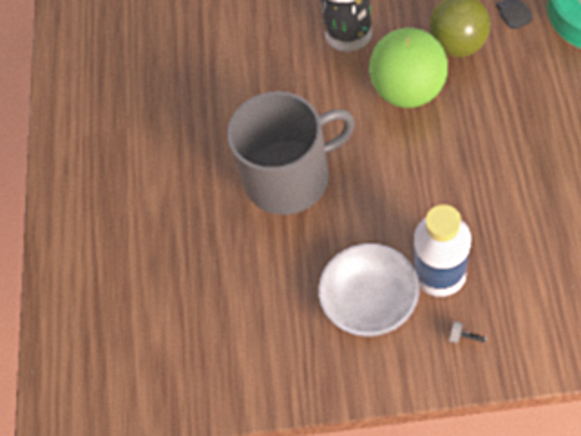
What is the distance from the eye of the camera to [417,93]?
0.91 m

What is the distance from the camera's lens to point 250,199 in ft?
3.03

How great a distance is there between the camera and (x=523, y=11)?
0.99 m

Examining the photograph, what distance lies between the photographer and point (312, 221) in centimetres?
90.5

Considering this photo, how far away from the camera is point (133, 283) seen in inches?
35.27

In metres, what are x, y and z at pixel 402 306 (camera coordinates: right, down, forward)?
(0.106, 0.084, 0.840)

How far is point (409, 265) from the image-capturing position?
0.84m

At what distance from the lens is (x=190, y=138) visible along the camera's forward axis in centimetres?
97.1

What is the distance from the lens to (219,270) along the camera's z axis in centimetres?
89.1

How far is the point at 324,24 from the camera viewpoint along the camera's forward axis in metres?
0.99
